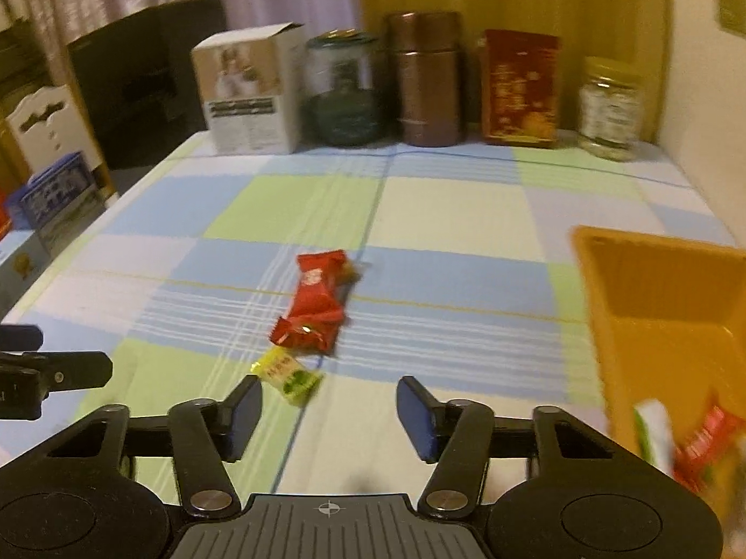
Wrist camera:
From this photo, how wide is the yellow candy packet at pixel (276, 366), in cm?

2.3

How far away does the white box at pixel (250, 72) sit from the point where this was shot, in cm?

49.3

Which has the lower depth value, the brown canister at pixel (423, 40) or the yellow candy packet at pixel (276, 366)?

yellow candy packet

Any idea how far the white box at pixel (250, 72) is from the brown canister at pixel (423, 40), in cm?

23.9

